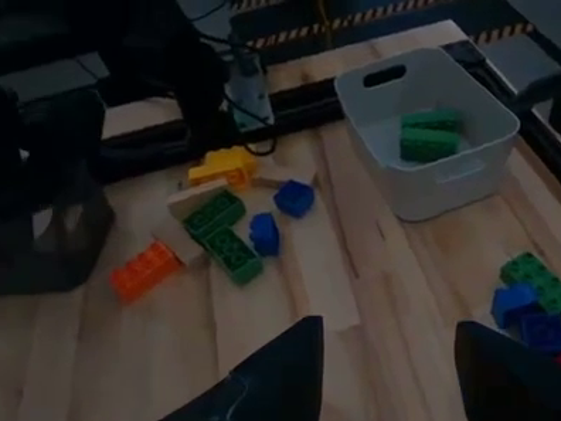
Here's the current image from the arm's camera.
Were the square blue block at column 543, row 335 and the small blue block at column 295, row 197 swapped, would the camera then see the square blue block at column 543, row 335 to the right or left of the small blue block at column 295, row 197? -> left
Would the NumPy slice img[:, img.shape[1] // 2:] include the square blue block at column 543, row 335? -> yes
